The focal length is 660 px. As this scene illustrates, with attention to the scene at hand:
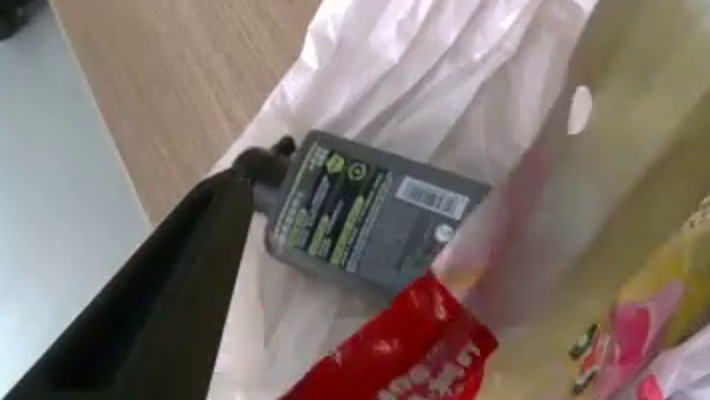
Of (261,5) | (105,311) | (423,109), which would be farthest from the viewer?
(261,5)

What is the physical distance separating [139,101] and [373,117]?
158 millimetres

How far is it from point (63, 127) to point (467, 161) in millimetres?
1457

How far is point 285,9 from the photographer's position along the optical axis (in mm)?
370

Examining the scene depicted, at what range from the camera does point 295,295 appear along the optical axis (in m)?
0.301

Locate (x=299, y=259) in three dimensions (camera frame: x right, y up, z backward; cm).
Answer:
(-2.3, -2.6, -29.6)

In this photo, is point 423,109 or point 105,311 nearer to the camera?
point 105,311

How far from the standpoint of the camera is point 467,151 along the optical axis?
0.286 m

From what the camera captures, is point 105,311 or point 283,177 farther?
point 283,177

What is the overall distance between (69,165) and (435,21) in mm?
1387

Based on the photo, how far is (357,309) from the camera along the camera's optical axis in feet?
0.946

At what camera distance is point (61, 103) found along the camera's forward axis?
1.593 metres

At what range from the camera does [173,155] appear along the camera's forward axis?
36.8 centimetres

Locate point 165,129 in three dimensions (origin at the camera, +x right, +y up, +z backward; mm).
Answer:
(-101, 38, -377)

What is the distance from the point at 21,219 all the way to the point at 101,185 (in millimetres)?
204

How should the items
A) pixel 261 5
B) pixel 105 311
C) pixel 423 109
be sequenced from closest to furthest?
pixel 105 311 < pixel 423 109 < pixel 261 5

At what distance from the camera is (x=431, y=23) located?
290 mm

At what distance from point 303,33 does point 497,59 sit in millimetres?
118

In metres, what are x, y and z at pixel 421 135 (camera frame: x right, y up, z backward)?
(0.031, 0.029, -0.295)

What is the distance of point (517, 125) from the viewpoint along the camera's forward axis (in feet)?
0.916

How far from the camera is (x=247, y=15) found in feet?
1.247

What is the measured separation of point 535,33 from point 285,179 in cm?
13.0
